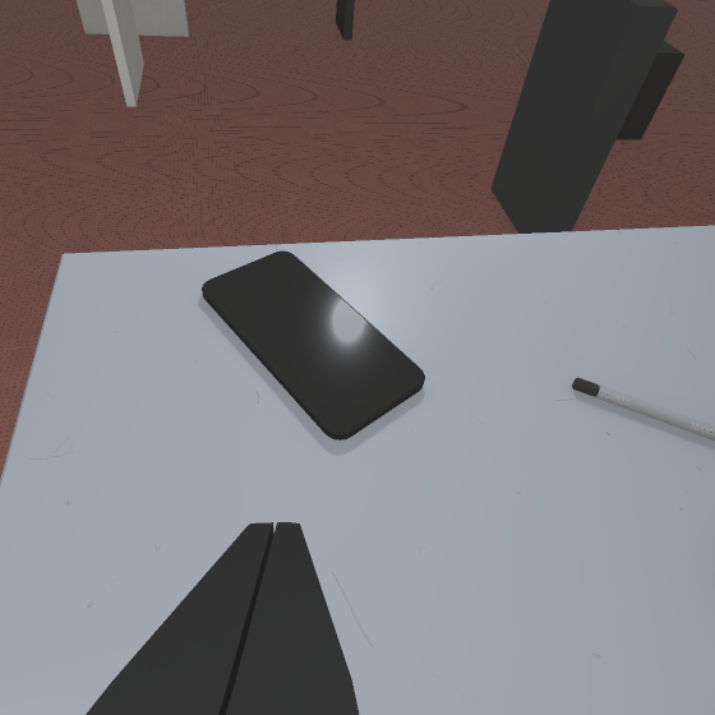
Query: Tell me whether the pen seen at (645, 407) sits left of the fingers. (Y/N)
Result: N
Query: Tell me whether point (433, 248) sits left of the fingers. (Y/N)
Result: N
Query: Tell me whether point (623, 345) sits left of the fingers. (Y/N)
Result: N
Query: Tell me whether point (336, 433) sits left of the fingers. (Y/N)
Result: N
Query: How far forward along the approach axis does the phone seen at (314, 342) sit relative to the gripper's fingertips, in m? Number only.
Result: 0.181
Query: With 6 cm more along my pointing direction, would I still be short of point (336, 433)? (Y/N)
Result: Y
